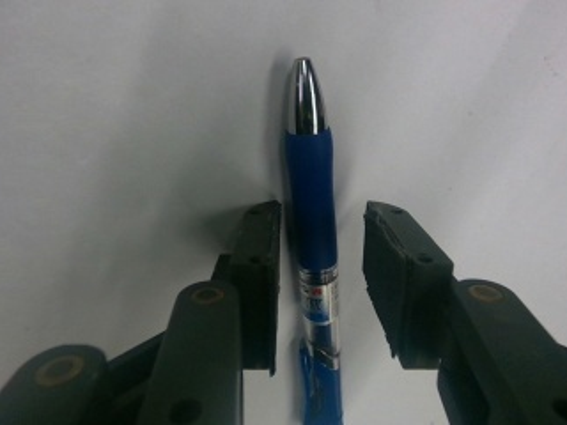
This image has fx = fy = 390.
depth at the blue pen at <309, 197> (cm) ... 10.3
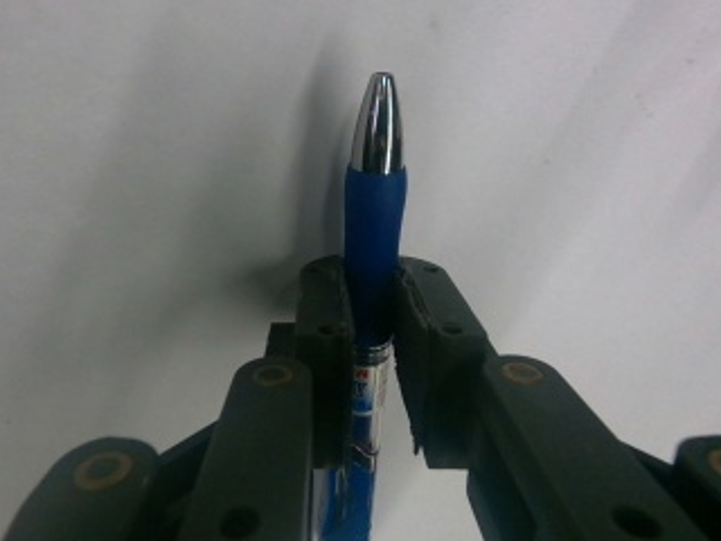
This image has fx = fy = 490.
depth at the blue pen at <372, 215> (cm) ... 8.7
